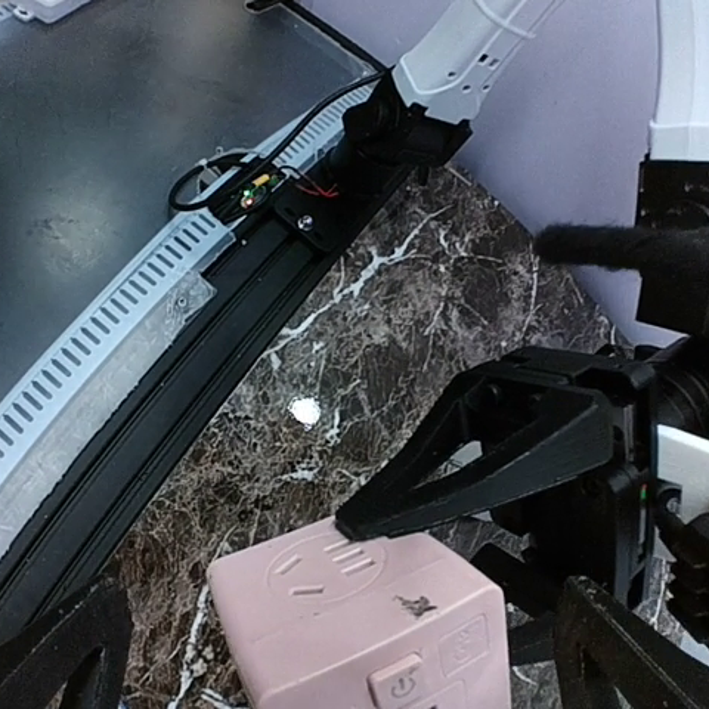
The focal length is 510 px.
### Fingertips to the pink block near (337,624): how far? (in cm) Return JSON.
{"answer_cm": 0.5}

